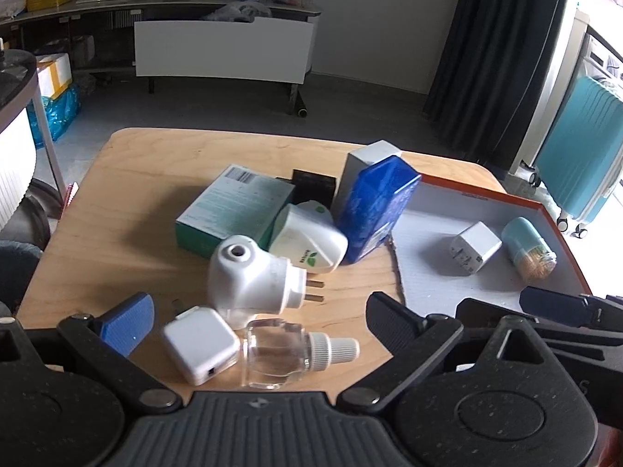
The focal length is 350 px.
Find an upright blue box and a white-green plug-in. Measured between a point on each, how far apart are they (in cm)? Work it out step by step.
Upright blue box: pixel (378, 209), depth ~ 24.7 cm
White-green plug-in: pixel (308, 244), depth ~ 25.2 cm
Gap across the image ~ 5.8 cm
Depth gap = 25.2 - 24.7 = 0.5 cm
Straight-line distance = sqrt(gap across the image**2 + depth gap**2) = sqrt(5.8**2 + 0.5**2) = 5.8 cm
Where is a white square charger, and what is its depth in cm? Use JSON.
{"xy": [200, 344], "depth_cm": 19.6}
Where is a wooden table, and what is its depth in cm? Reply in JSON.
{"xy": [115, 225], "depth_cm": 29.8}
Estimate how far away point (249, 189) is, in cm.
30.7
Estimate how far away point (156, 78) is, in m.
1.457
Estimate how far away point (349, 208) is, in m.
0.265
